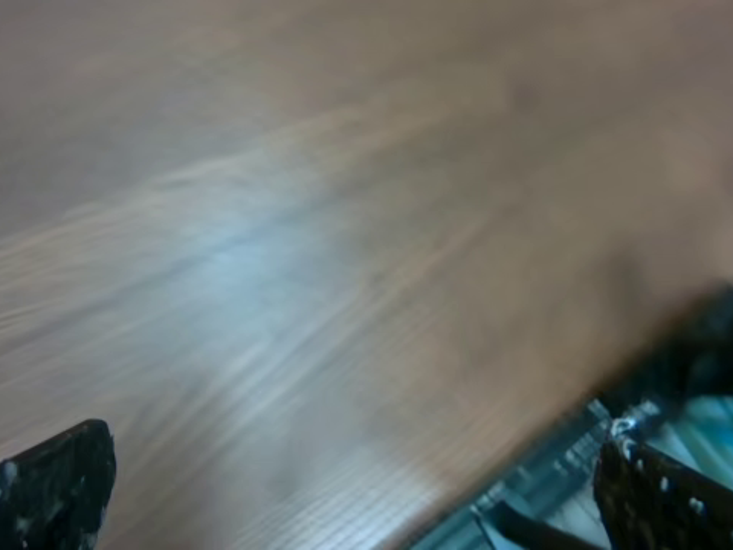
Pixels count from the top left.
Input: Is the spot at (x=519, y=408) or is the spot at (x=161, y=295) the farther one from the camera? Tell me briefly.
Output: The spot at (x=519, y=408).
Input: Verify: the spot at (x=225, y=52) has smaller depth from the camera than the spot at (x=675, y=83). (Y/N)
Output: Y
Input: Which one is more distant from the lens: the spot at (x=695, y=507) or the spot at (x=6, y=83)? Tell me briefly.
Output: The spot at (x=6, y=83), I'd say.
